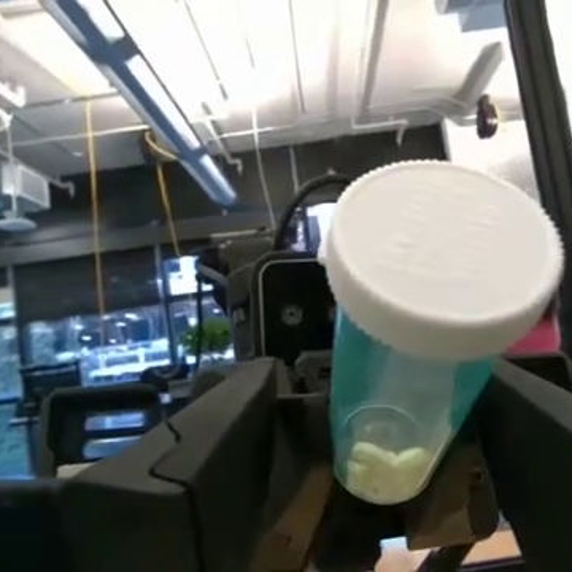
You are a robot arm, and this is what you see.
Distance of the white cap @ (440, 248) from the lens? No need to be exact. Somewhere near 2 inches.
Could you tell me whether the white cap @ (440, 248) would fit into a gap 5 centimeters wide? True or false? true
